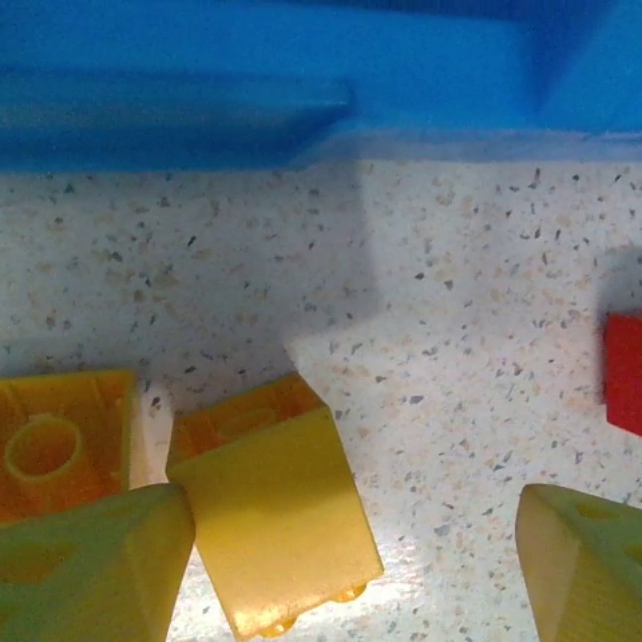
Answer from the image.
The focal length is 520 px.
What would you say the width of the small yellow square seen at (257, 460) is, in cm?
It's about 3.1 cm across.
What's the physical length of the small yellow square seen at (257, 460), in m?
0.048 m, roughly.
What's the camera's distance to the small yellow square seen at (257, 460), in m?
I'd say 0.097 m.
